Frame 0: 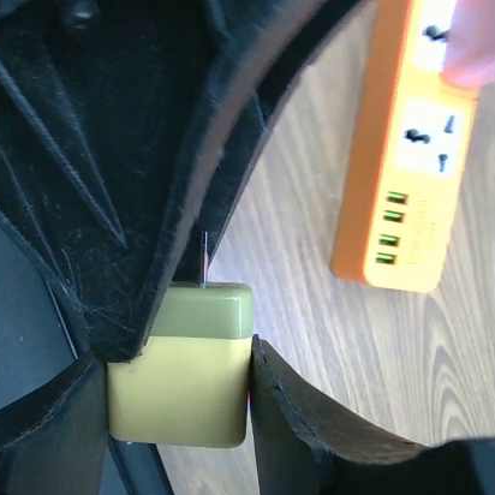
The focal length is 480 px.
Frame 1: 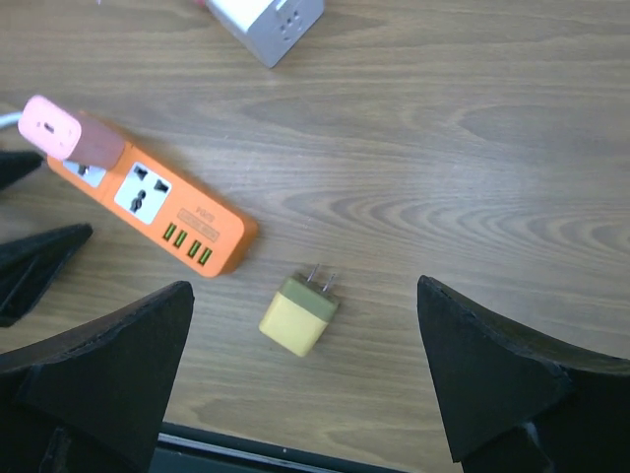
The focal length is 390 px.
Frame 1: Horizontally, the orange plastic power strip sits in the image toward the left.
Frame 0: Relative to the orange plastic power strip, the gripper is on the left.
